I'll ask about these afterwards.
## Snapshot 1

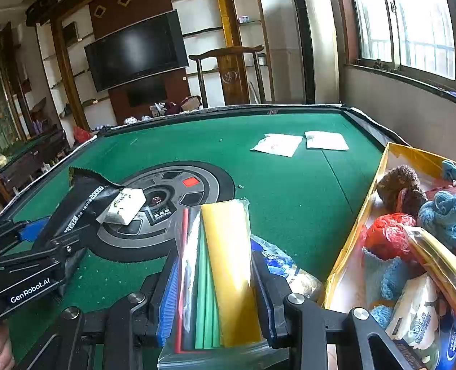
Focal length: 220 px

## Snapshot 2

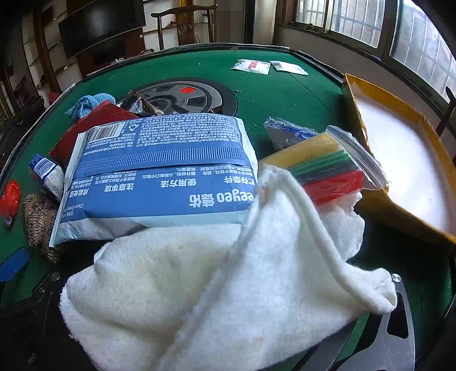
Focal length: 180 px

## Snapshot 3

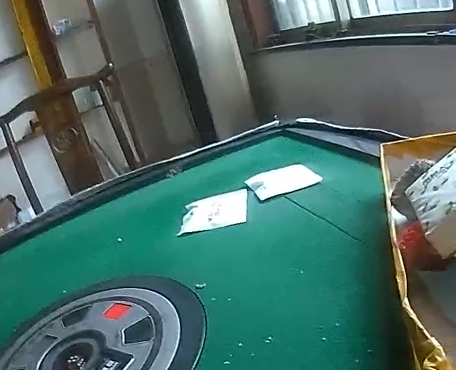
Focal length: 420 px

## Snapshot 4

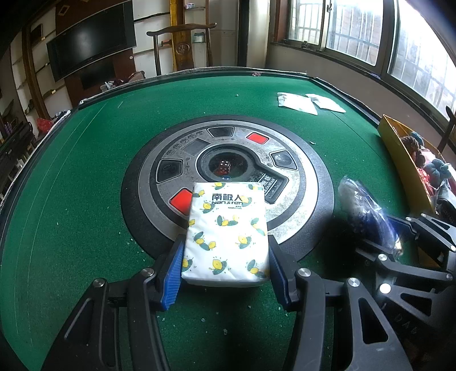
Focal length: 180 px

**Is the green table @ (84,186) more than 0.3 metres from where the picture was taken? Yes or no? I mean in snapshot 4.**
no

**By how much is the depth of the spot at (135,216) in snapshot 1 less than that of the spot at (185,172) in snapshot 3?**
0.416 metres

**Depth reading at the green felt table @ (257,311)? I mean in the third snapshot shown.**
about 0.293 metres

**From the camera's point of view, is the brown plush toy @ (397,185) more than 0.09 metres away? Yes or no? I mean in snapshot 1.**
yes

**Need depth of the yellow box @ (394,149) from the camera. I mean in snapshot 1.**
about 0.255 metres

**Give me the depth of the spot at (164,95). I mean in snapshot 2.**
about 0.228 metres

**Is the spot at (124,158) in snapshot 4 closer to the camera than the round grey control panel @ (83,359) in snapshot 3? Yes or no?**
yes

